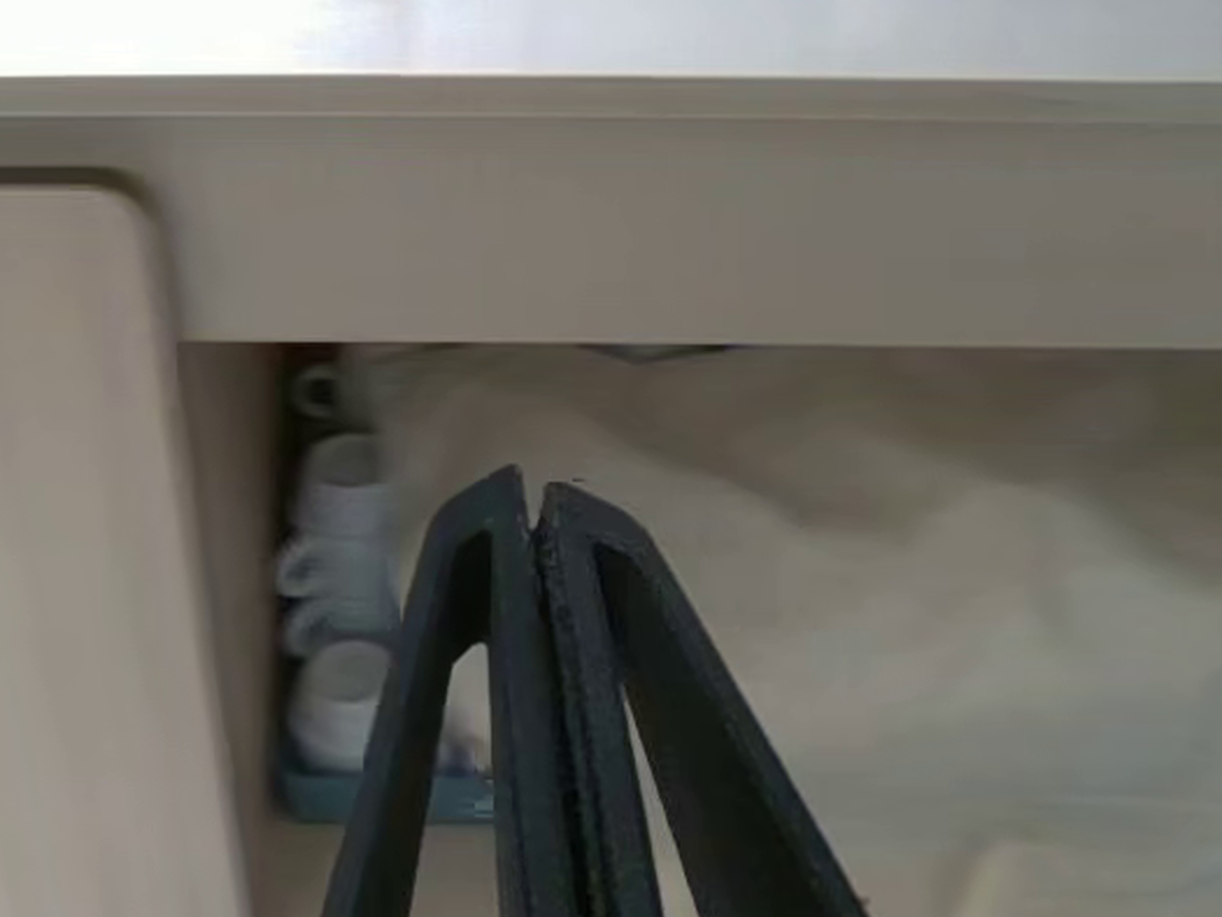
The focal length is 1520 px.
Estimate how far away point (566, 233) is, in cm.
52.3
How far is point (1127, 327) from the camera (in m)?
0.545
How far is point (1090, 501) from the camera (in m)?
0.759
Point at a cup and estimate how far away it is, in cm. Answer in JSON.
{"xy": [334, 706], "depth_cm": 84.3}
